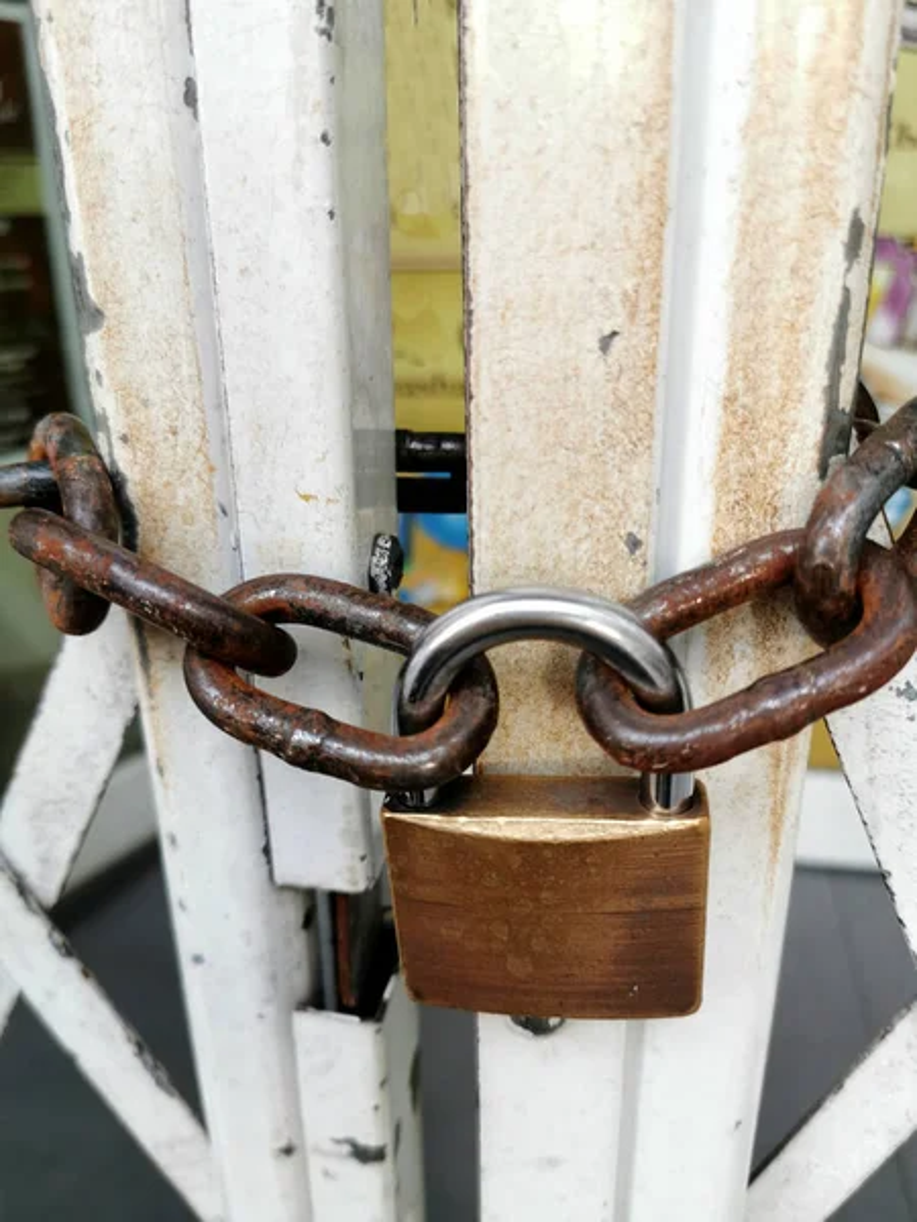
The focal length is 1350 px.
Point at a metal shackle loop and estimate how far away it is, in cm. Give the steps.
Location: (549, 626)
Edges: (426, 630), (689, 693)
Apparent span = sqrt((689 - 426)**2 + (693 - 630)**2) = 270 px
Real span ~ 4.1 cm
Distance from the camera = focal length * real span / apparent span = 1350 * 4.1 / 270 = 20.5 cm
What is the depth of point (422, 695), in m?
0.208
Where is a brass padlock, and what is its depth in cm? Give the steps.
Location: (551, 852)
Edges: (522, 591), (571, 1015)
Apparent span = sqrt((571 - 522)**2 + (1015 - 591)**2) = 427 px
Real span ~ 7.2 cm
Distance from the camera = focal length * real span / apparent span = 1350 * 7.2 / 427 = 22.8 cm
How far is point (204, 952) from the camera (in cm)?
27.6
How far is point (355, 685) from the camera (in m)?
0.243
